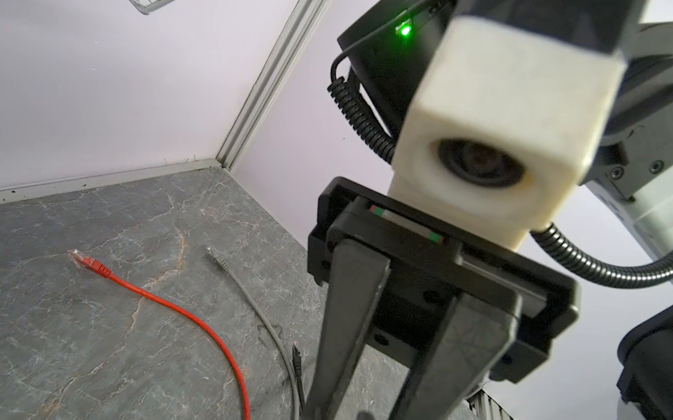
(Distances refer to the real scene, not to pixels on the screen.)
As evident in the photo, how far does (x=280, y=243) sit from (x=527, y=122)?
0.597 metres

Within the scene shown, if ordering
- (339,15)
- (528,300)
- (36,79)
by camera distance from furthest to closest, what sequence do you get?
(339,15)
(36,79)
(528,300)

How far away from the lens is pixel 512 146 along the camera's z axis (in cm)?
6.9

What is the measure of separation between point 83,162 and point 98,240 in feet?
0.426

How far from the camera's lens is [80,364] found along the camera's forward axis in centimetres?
29.5

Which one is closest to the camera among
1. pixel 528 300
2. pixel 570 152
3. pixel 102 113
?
pixel 570 152

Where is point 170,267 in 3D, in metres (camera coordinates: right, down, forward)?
(-0.215, 0.070, 0.439)

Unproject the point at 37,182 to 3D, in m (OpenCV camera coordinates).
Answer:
(-0.371, -0.030, 0.425)

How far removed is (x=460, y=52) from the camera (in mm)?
70

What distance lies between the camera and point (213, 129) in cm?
69.1

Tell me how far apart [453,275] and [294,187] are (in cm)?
64.4

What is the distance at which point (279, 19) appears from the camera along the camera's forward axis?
645mm

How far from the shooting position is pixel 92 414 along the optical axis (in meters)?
0.273

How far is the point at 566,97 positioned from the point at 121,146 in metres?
0.574

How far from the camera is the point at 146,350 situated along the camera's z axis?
0.341 metres

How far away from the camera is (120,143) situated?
0.504 meters

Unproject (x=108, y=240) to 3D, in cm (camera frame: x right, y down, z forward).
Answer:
(-27.5, 3.5, 40.9)

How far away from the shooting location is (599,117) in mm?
63

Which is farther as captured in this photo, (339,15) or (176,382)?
(339,15)

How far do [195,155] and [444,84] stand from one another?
68.9 cm

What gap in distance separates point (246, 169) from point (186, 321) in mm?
428

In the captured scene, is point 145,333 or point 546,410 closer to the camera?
point 145,333

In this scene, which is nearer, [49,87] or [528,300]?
[528,300]
